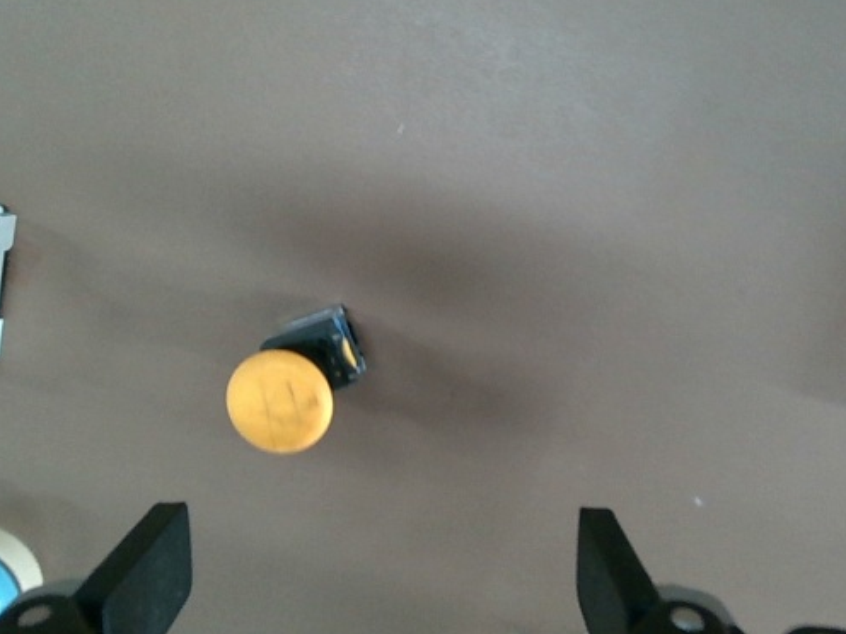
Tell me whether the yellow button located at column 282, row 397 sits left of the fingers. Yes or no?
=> yes
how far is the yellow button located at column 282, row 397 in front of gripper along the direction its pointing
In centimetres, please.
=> 7.5 cm
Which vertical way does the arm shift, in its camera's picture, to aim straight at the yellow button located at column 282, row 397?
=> up
